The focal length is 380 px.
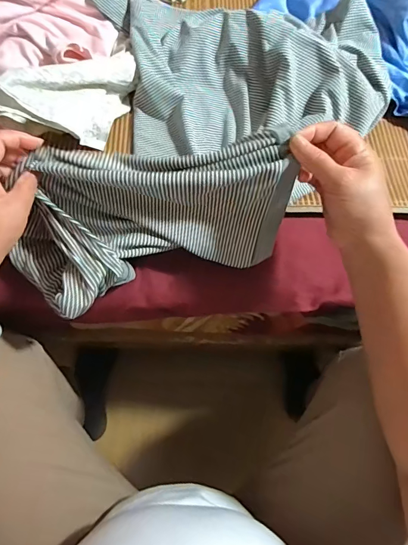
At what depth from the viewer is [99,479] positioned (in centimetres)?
47.9

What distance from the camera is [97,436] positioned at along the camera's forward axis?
0.788 metres

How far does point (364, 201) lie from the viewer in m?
0.332

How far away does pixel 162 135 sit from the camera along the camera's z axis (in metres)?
0.497

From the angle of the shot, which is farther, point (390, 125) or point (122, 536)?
point (390, 125)

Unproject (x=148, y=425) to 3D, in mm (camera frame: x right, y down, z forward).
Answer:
(-118, 313, 813)

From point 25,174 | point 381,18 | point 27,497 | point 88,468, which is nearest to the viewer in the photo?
point 25,174

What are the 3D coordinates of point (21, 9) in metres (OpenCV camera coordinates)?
(-0.252, -0.362, 0.479)

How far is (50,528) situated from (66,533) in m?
0.021

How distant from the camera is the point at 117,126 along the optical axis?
503mm

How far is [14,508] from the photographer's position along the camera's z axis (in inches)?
15.49

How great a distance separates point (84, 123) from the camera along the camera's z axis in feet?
1.524

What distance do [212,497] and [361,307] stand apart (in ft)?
0.895

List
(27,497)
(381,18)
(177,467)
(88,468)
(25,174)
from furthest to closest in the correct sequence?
(177,467) → (381,18) → (88,468) → (27,497) → (25,174)

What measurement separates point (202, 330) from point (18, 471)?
29.6 cm

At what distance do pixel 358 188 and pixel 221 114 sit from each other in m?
0.261

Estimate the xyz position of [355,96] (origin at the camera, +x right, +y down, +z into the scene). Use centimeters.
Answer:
(20.4, -23.9, 50.2)

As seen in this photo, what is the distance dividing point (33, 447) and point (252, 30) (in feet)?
1.946

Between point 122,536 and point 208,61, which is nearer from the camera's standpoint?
point 122,536

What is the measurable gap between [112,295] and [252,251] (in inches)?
6.82

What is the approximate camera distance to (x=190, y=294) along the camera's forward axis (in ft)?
1.543

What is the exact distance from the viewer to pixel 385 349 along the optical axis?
0.355 m

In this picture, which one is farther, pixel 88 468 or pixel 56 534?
pixel 88 468
